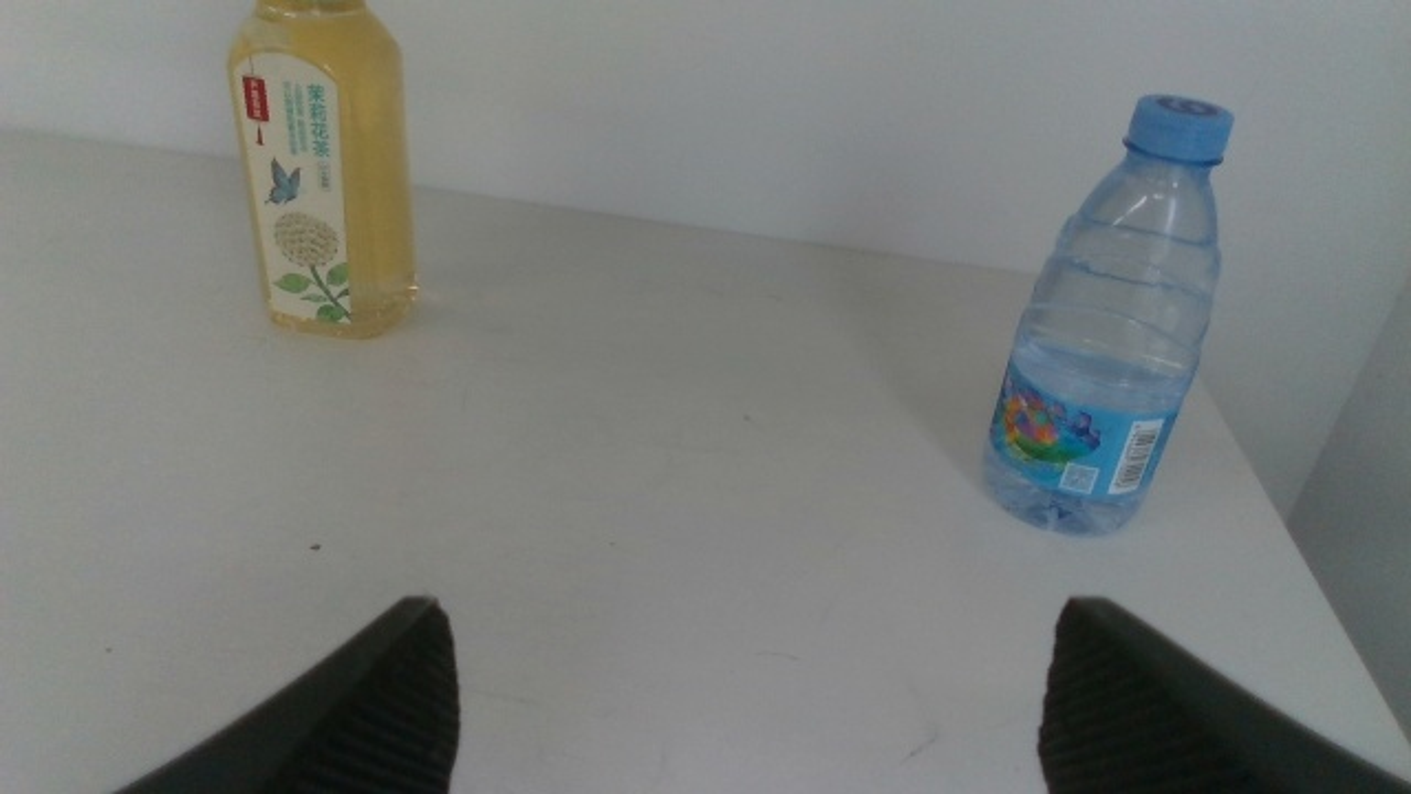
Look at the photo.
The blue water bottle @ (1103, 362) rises 17 centimeters from the table.
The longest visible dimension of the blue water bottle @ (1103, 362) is 17 centimeters.
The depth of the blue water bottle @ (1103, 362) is 36 centimeters.
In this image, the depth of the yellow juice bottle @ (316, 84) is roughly 40 centimeters.
